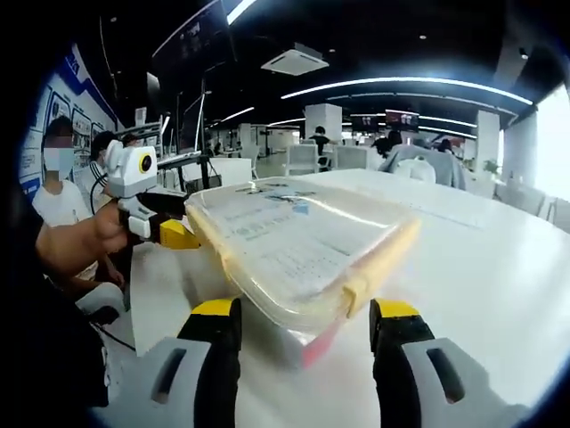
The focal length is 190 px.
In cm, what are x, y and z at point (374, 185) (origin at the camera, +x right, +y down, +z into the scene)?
(25.9, -12.1, 67.0)

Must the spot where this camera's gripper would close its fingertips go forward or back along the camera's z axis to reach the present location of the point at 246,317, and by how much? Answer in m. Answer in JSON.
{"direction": "forward", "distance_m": 0.022}

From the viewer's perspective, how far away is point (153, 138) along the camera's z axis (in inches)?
114.34

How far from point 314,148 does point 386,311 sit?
8.769ft

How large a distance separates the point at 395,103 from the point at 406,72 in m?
1.650

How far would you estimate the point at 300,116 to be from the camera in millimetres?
4770

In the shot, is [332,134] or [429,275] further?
[332,134]

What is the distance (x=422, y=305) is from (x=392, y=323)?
0.120 meters

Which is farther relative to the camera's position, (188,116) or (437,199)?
(188,116)

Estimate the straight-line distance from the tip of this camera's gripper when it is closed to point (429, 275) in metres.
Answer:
0.163

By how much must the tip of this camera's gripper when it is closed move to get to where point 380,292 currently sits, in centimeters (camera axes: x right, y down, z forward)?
(7.0, 2.5, 5.3)

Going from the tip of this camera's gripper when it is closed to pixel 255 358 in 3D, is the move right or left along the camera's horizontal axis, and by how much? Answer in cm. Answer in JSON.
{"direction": "left", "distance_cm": 5.0}

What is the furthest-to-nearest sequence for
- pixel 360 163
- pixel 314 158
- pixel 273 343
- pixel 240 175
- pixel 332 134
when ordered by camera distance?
pixel 332 134 → pixel 314 158 → pixel 360 163 → pixel 240 175 → pixel 273 343

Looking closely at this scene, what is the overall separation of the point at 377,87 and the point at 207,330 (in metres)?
5.269

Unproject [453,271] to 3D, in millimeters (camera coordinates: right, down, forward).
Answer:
(207, 76, 196)

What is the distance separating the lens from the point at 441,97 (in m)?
3.192

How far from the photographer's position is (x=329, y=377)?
3.85 inches

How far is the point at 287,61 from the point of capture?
98.22 inches

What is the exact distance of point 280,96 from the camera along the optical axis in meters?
4.296

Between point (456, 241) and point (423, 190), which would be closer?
point (456, 241)

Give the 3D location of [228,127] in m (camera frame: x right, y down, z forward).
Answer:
(-2.218, -2.566, 4.659)

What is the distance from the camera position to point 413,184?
0.741 meters

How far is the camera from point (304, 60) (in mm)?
2501

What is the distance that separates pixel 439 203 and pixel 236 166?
6.241 ft

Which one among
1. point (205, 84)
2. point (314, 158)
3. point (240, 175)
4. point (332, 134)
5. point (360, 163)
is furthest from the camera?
point (332, 134)

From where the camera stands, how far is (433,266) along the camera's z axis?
214 mm

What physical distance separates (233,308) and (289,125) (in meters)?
5.451
